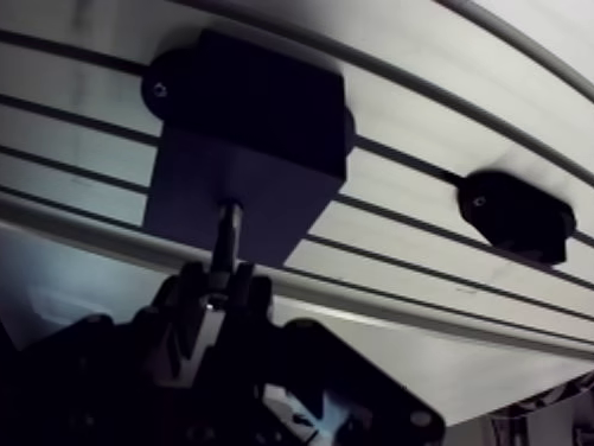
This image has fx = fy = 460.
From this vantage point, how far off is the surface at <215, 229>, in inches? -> 8.2 in
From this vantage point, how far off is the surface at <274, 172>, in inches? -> 7.0 in
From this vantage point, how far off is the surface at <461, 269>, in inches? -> 14.1 in
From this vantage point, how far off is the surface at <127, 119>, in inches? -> 9.8 in
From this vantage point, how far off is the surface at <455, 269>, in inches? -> 14.1 in
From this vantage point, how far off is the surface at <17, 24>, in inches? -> 7.6 in
